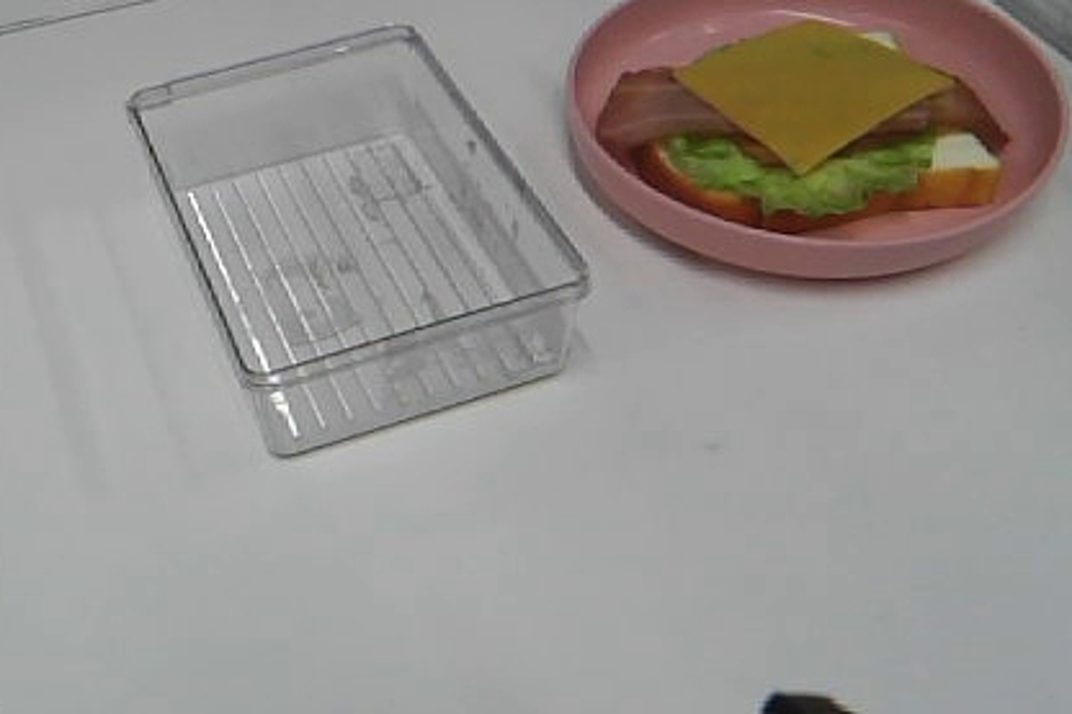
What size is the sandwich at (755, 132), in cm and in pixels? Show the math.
True size ≈ 15.5 cm
Edges: (613, 154), (977, 100)
Size in pixels = √((977 - 613)² + (154 - 100)²) = 368 px
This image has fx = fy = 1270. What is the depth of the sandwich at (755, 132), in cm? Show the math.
Distance = focal length × true size / size in pixels = 1270 × 15.5 / 368 = 53.5 cm
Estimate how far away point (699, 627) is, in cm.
41.7
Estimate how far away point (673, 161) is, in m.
0.537
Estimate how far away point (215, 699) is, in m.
0.408
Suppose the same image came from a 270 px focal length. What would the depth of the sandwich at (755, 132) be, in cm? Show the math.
Distance = focal length × true size / size in pixels = 270 × 15.5 / 368 = 11.4 cm
